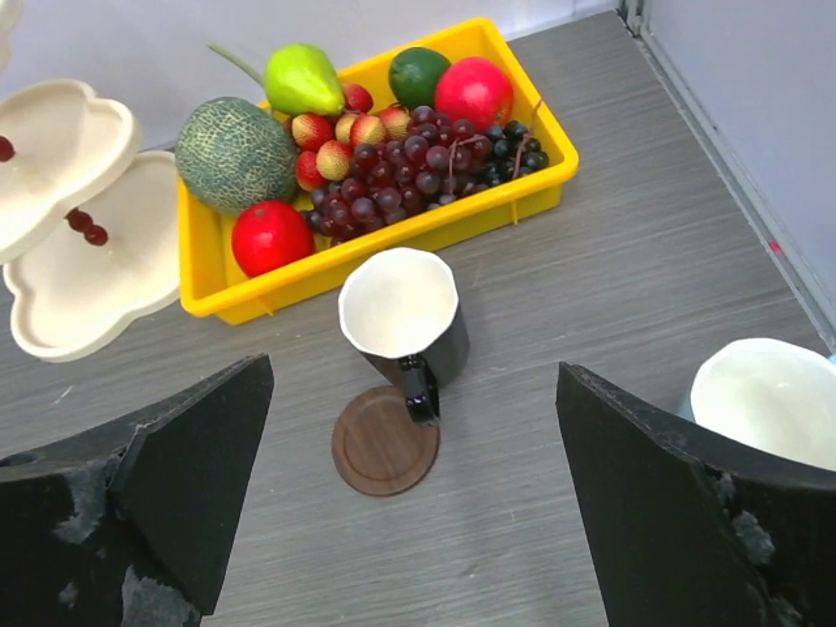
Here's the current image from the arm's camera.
fingertip approach offset of the mug seen at (401, 319): 0.14 m
fingertip plane to the wooden coaster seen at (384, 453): 0.09 m
hand lateral shift for the mug seen at (401, 319): Left by 0.01 m
